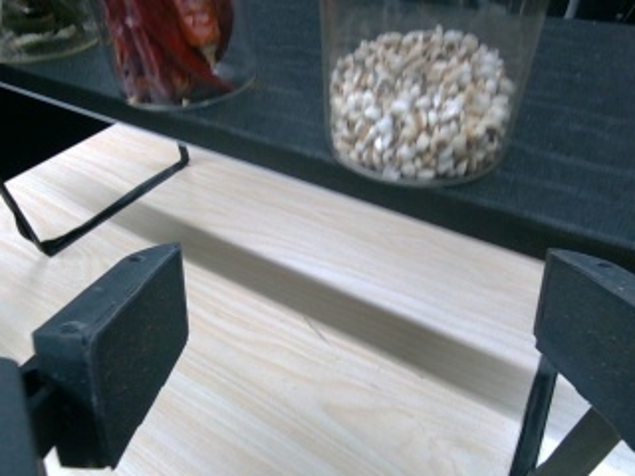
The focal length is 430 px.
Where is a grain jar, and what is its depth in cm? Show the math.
Pixel: (421, 100)
Edges: (324, 94), (522, 94)
Span in pixels = 522 − 324 = 198 px
Real span ≈ 6.1 cm
Distance from the camera = focal length × real span / span in pixels = 430 × 6.1 / 198 = 13.2 cm
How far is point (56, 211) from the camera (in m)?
0.490
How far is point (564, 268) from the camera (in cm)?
8.5
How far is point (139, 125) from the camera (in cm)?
20.0
